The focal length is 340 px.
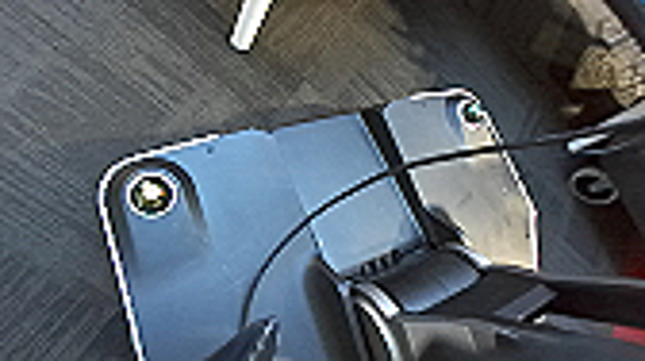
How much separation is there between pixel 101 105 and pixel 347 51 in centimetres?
60.0

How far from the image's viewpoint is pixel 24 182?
0.587 metres

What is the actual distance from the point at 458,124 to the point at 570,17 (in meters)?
1.309

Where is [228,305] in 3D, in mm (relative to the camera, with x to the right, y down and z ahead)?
(-111, 143, 426)

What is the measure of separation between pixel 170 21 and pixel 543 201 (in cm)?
122.7

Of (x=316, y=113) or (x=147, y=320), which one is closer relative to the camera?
(x=147, y=320)

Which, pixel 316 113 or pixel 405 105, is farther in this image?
pixel 316 113

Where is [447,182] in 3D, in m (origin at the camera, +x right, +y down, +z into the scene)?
(0.218, -0.013, 0.581)

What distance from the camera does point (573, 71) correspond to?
1392 millimetres

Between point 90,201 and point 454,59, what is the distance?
1.079 meters

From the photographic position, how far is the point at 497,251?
59.0 cm

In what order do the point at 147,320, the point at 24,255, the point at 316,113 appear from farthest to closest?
the point at 316,113
the point at 24,255
the point at 147,320

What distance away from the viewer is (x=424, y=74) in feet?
3.381

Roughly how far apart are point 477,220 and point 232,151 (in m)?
0.419

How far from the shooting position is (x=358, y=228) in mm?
526

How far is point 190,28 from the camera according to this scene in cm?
75.1

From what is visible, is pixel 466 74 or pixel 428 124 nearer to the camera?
pixel 428 124

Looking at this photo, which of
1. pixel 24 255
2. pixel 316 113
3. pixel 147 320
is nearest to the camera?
pixel 147 320

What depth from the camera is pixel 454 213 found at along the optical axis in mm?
570

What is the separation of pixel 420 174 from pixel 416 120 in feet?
0.333

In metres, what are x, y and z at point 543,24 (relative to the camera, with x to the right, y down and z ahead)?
(0.895, -0.657, 1.359)

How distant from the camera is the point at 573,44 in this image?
142.0cm

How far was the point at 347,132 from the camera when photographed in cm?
57.9
